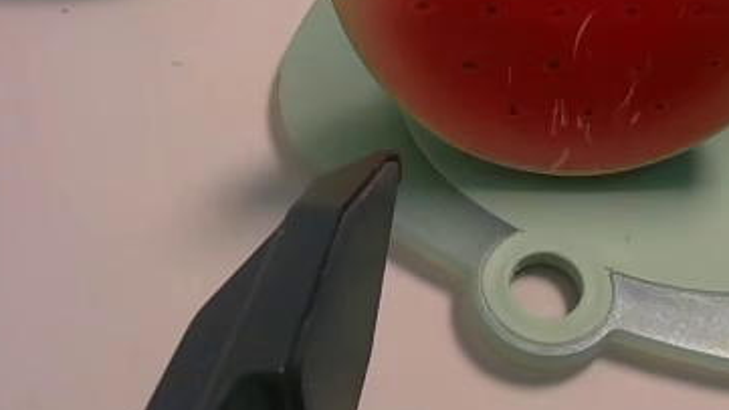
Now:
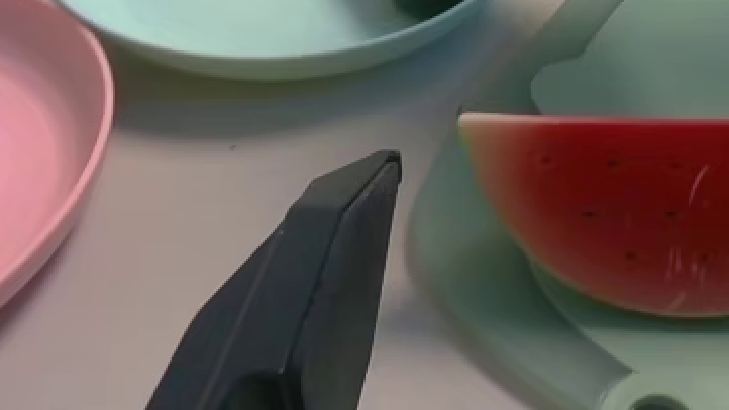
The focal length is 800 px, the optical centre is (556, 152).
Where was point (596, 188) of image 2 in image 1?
[476, 37]
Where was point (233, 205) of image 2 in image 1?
[69, 72]
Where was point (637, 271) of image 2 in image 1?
[520, 128]
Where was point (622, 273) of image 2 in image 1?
[505, 130]
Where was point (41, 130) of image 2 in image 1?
out of view
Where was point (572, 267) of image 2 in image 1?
[452, 124]
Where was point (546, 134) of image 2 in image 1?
out of view
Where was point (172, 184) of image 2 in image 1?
out of view
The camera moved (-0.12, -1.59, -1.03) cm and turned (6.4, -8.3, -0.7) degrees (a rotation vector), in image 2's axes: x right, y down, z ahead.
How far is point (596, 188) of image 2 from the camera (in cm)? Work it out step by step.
Same point in image 1: (476, 37)
Lens distortion: small
Without the rotation = (476, 37) rotated by (-6.4, 8.3, 0.7) degrees = (593, 127)
Shift in y = 127 - 188 = -61 px
Pixels from centre = 127 - 152 = -25 px
Depth = (focal length * move down - pixels from centre * move ahead) / shift = (800 * (-1.59) - (-25) * (-1.03)) / (-61) = (-1272 - 25.75) / (-61) = -1297.75 / (-61) = 21.3 cm
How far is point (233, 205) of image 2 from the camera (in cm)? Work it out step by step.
Same point in image 1: (69, 72)
Lens distortion: small
Without the rotation = (69, 72) rotated by (-6.4, 8.3, 0.7) degrees = (218, 159)
Shift in y = 159 - 205 = -46 px
Pixels from centre = 159 - 152 = 7 px
Depth = (focal length * move down - pixels from centre * move ahead) / shift = (800 * (-1.59) - 7 * (-1.03)) / (-46) = (-1272 - (-7.21)) / (-46) = -1264.79 / (-46) = 27.5 cm
